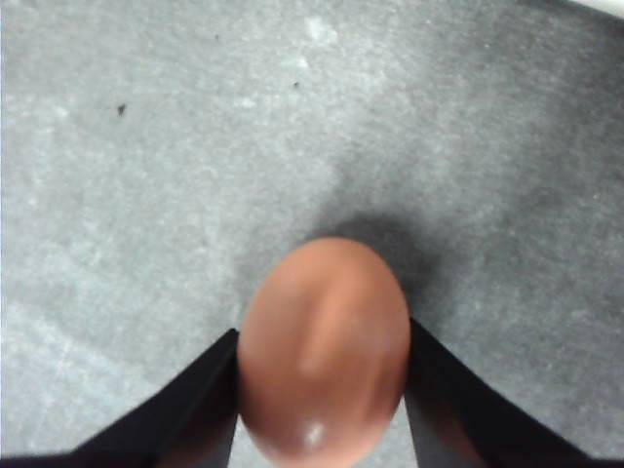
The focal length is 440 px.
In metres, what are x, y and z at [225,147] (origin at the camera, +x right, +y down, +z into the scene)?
(-0.029, -0.026, 0.137)

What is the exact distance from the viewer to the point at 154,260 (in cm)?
14.1

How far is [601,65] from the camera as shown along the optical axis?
119mm

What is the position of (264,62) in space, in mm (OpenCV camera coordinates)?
(-17, -52, 134)

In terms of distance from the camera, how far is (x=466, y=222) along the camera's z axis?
0.125 meters

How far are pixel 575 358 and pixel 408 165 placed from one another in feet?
0.231

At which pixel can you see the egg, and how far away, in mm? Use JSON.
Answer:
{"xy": [322, 352], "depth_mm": 88}

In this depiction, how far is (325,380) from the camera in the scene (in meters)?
0.087

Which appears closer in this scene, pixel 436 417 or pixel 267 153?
pixel 436 417

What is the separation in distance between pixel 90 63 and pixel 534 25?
0.136m

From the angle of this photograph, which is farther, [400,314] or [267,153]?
[267,153]

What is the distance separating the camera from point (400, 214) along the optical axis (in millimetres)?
128

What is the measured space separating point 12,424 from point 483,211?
0.170 metres

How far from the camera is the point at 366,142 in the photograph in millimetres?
129

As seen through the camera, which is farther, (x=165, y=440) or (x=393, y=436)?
(x=393, y=436)

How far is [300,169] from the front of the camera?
0.133m

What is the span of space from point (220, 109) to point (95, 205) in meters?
0.052

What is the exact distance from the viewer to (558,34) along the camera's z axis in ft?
0.397
